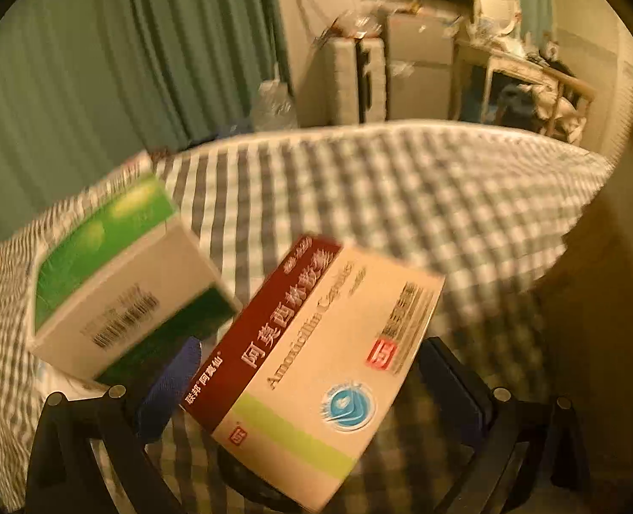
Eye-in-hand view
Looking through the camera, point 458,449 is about 8 centimeters away.
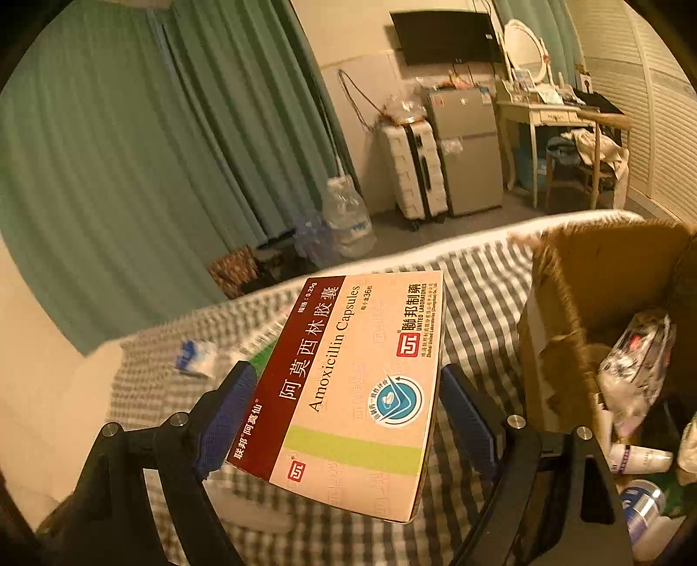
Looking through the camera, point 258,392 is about 11 centimeters away.
